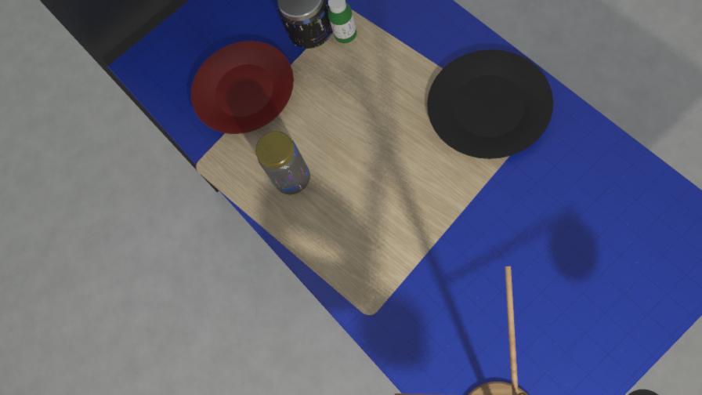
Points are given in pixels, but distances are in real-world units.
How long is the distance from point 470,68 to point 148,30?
68.8 cm

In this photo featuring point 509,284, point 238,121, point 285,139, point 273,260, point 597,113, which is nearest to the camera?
point 509,284

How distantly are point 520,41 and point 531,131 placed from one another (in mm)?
1039

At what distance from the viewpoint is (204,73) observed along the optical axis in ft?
4.186

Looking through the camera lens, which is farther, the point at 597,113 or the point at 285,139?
the point at 597,113

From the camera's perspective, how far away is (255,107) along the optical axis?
1.243 meters

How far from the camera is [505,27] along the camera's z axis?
6.900 feet

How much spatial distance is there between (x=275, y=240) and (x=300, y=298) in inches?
30.36

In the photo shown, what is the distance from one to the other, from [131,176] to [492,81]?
1.333 metres

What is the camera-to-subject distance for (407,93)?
47.57 inches

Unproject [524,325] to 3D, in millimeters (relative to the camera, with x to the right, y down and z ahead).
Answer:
(266, 196, 1032)

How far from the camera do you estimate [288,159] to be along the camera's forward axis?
1063 millimetres

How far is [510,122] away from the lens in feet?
3.780

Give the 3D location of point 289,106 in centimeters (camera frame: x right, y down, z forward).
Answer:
(-11.3, -16.6, 123.7)

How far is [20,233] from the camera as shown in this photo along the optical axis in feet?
6.916

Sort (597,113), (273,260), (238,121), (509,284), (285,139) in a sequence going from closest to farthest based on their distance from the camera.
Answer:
(509,284), (285,139), (597,113), (238,121), (273,260)

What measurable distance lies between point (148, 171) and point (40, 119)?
46.3 cm

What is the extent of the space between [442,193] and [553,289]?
236 millimetres

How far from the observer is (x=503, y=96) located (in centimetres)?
117.2

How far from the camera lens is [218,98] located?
1263 mm

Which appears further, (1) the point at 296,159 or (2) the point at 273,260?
(2) the point at 273,260

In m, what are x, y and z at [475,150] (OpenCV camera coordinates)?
(0.210, -0.079, 1.133)
